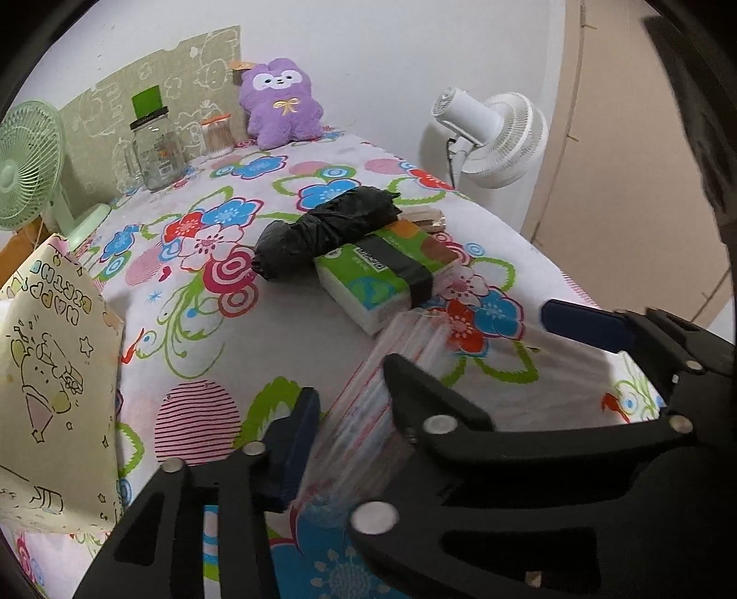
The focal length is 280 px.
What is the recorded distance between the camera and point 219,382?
137 millimetres

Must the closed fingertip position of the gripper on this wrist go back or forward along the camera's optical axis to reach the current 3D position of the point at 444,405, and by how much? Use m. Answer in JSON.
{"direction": "back", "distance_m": 0.058}

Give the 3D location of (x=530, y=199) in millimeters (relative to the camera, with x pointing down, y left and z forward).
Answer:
(-547, -707, 1034)

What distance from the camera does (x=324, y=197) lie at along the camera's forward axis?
26.1 centimetres

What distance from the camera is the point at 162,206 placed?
294 millimetres

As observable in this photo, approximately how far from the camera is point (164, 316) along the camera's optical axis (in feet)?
0.548

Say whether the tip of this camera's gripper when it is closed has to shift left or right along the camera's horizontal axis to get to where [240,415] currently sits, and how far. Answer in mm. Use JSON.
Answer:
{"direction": "left", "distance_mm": 66}

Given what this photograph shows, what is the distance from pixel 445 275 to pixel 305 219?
0.100 m

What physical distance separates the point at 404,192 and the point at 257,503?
0.283 m

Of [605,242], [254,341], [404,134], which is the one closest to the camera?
[254,341]

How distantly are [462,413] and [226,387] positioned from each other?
0.403ft

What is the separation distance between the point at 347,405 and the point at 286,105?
490 millimetres

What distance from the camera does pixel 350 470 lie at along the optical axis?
111 millimetres

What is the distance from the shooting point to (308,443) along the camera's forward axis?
91mm

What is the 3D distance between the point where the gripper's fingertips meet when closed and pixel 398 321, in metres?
0.042

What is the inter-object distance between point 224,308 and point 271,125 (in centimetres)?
38.5

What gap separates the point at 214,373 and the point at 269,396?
1.49 inches

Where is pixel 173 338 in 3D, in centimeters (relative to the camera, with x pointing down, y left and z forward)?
(1.1, 13.2, 15.6)

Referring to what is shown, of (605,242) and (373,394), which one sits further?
(605,242)

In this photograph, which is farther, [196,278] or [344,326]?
[196,278]

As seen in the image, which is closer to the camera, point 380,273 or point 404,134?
point 380,273

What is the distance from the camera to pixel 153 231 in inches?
9.84

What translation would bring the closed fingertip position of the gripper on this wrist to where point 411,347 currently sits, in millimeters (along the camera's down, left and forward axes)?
(-22, -20, 9)

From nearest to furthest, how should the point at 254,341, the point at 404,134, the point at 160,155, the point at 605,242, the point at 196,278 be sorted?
the point at 254,341
the point at 196,278
the point at 160,155
the point at 404,134
the point at 605,242

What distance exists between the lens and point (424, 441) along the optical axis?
6.1 cm

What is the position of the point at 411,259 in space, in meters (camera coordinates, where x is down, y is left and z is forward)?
(-0.036, -0.023, 0.161)

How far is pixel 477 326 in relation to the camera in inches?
6.35
